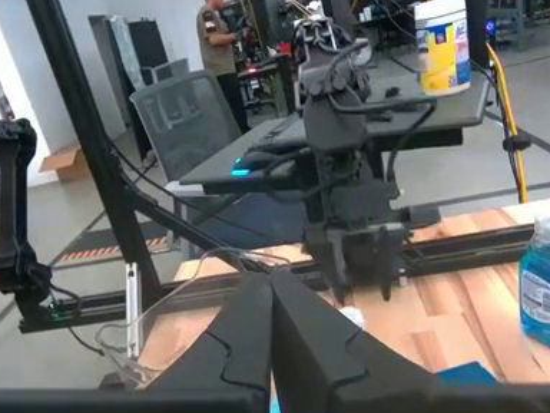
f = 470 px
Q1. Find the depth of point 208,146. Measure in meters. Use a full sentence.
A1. Relative to the camera, point 208,146 sits at a depth of 2.05 m.

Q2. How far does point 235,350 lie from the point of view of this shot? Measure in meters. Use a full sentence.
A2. The distance from the camera to point 235,350 comes out to 0.07 m.

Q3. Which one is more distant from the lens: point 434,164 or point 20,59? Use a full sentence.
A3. Of point 434,164 and point 20,59, the more remote from the camera is point 20,59.

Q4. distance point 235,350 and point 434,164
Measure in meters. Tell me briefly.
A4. The estimated distance from point 434,164 to point 235,350 is 3.53 m.

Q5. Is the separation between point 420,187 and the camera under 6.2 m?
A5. Yes.

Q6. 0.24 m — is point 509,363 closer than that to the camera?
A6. No.

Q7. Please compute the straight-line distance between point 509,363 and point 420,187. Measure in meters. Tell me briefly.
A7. The 3D distance between point 509,363 and point 420,187 comes to 2.65 m.

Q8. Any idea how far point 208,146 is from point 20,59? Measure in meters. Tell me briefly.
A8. Going straight from point 208,146 to point 20,59 covers 3.98 m.

